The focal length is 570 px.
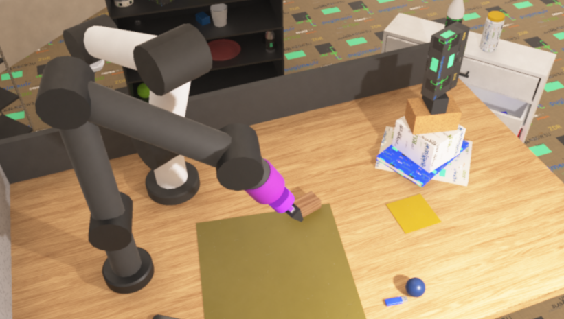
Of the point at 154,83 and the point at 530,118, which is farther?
the point at 530,118

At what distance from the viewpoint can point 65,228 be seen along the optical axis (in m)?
1.41

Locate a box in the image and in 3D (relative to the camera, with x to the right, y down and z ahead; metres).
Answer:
(427, 145), at (0.365, -0.036, 1.439)

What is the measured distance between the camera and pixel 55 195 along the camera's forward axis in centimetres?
149.0

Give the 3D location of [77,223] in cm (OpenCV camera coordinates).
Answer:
(-50.7, 15.8, 141.9)

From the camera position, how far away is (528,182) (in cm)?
148.9

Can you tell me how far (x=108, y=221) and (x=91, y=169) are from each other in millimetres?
137

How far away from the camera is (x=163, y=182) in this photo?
1439 mm

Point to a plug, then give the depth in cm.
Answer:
(396, 300), 123.5 cm

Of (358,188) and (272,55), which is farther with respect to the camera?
(272,55)

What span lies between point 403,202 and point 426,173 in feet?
0.35

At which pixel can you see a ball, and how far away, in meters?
(415, 287), 1.222 meters

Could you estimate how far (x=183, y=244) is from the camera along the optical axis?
4.479 ft

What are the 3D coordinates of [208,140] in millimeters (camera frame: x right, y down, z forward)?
(-128, -32, 997)

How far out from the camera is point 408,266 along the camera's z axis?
1.31 meters

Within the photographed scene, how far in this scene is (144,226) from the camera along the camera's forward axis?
4.622ft

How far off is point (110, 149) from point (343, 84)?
68.9cm

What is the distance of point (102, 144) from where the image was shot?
1.03 metres

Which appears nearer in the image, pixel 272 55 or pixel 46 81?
pixel 46 81

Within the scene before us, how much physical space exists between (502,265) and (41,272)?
3.454 ft
